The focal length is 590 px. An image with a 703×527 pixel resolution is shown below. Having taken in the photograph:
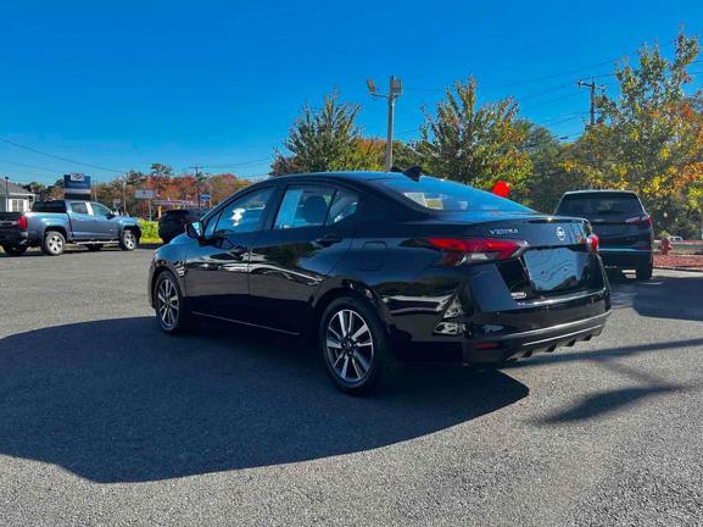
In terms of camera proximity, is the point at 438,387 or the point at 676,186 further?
the point at 676,186

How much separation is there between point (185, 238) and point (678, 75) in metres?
20.2

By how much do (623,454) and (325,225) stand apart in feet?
8.29

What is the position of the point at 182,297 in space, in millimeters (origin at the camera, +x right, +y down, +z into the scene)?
(-1709, 339, 5962)

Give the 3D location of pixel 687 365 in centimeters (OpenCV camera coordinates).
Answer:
(296, 89, 508)

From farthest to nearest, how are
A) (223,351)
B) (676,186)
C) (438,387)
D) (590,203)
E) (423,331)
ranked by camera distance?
1. (676,186)
2. (590,203)
3. (223,351)
4. (438,387)
5. (423,331)

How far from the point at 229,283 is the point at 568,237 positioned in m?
2.91

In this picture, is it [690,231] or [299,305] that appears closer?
[299,305]

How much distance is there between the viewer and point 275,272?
15.6 ft

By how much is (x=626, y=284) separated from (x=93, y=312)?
894 centimetres

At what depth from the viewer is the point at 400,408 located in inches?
157

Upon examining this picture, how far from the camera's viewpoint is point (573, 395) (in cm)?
426

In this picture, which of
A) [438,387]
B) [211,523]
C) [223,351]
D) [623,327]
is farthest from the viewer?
[623,327]

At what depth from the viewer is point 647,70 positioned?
20266mm

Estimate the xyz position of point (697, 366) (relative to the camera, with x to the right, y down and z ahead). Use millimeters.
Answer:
(3024, 900, 5045)

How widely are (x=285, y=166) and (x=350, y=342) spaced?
90.0ft

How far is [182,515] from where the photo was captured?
2.63m

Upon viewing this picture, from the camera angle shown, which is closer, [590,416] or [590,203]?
[590,416]

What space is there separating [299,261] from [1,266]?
13.4 meters

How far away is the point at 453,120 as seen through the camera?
2353 cm

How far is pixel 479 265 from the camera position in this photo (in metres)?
3.61

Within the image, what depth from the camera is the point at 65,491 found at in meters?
2.87

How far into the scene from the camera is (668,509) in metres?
2.63
